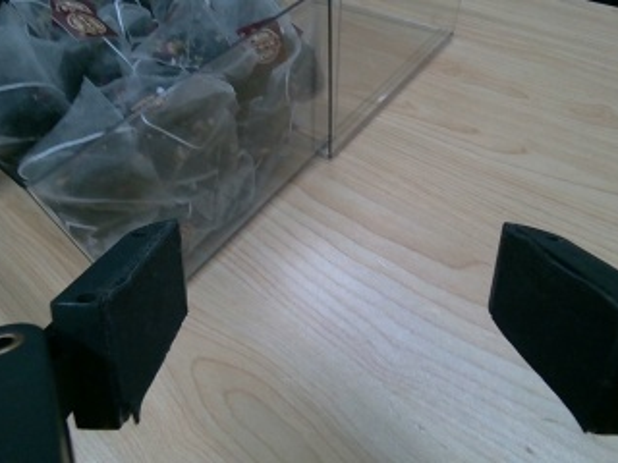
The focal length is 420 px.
which farther the can @ (159, 432) vs the spot at pixel (197, 269): no can in this image
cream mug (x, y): no cream mug in view
tea bags pixel: (136, 124)
